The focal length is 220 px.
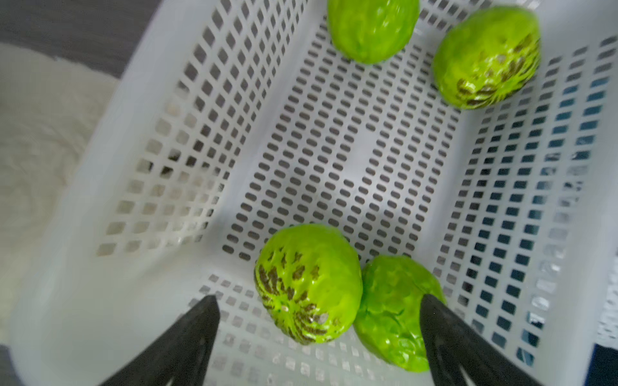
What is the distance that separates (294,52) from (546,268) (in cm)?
24.2

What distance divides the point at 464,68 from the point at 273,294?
0.689ft

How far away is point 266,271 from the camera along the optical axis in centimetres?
13.7

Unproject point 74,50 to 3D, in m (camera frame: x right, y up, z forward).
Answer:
(-0.207, 0.109, 0.186)

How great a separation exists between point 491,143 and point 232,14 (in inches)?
9.12

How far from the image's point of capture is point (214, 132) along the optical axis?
0.151m

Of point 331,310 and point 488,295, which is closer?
point 331,310

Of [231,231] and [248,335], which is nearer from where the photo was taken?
[248,335]

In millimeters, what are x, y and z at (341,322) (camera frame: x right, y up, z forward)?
(17, -77, 130)

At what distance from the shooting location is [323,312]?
126mm

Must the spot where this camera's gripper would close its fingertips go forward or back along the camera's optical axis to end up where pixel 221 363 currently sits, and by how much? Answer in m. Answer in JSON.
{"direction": "forward", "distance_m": 0.034}

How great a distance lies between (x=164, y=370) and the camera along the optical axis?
0.064m

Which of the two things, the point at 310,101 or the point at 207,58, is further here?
the point at 310,101

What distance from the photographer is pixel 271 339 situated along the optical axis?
156 millimetres

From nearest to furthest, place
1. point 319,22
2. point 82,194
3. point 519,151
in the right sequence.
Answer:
point 82,194, point 519,151, point 319,22

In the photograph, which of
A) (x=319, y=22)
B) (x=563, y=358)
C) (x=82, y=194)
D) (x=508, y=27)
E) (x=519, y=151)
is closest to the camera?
(x=82, y=194)

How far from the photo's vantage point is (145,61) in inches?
3.69

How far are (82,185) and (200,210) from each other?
8.0cm

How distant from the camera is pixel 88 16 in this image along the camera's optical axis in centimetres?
18.9

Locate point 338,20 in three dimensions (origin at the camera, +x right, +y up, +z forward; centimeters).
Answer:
(1.9, 11.9, 16.5)

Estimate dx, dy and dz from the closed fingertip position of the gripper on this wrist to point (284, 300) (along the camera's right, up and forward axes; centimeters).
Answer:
(-1.9, -1.6, 4.0)

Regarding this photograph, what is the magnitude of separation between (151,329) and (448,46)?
28.5 centimetres

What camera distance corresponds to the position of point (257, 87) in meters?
0.176

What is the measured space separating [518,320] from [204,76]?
24.3cm

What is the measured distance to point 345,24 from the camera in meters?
0.163

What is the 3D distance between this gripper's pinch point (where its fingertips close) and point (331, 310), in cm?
3.7

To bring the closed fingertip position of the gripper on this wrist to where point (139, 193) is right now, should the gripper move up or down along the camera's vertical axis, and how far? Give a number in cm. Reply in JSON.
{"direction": "up", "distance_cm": 4.7}
